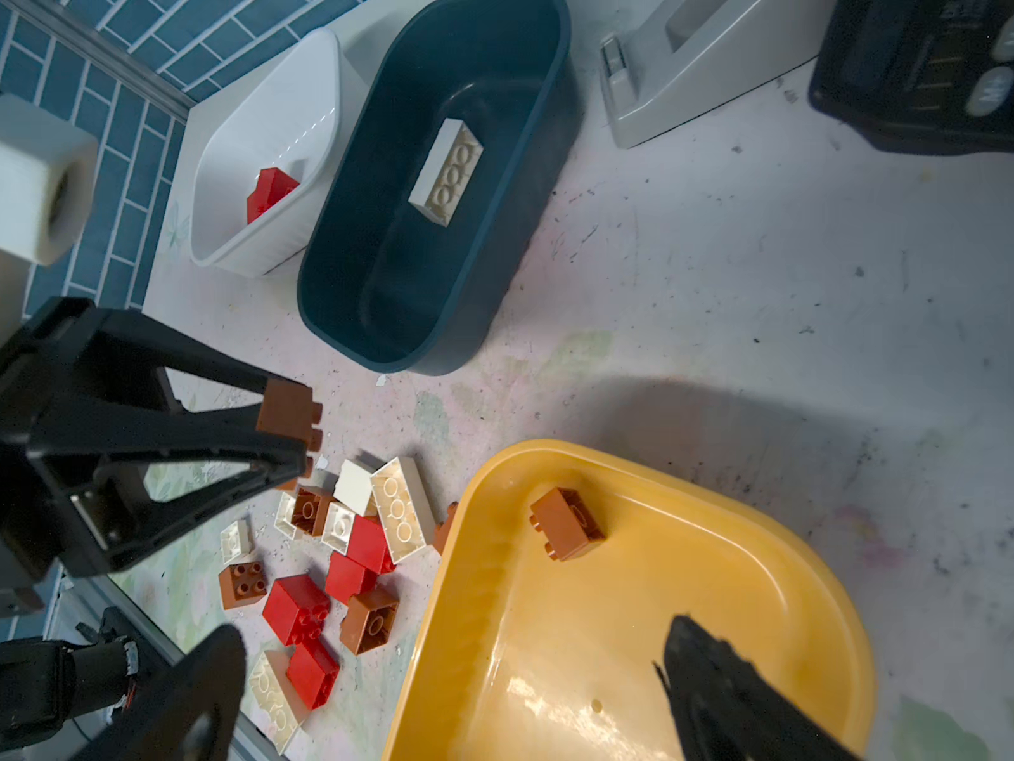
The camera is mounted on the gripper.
the red lego at [299, 606] width estimate ... 5.2 centimetres.
